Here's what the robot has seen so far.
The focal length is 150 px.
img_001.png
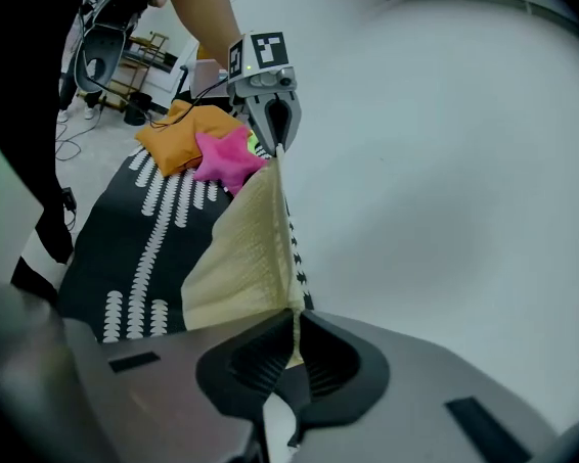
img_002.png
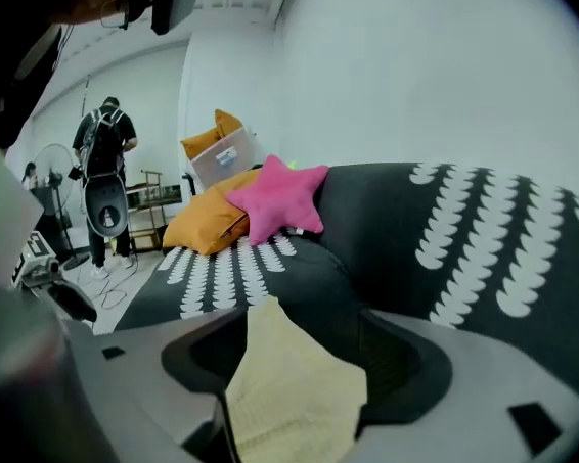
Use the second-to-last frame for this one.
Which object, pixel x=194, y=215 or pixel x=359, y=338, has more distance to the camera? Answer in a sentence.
As for pixel x=194, y=215 and pixel x=359, y=338, the farther away is pixel x=194, y=215.
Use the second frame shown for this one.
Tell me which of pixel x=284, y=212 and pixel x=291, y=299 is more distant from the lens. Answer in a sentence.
As for pixel x=284, y=212 and pixel x=291, y=299, the farther away is pixel x=284, y=212.
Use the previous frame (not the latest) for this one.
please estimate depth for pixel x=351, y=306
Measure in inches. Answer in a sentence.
As far as I can tell, pixel x=351, y=306 is 13.0 inches from the camera.
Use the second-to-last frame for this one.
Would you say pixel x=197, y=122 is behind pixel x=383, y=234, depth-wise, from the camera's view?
Yep
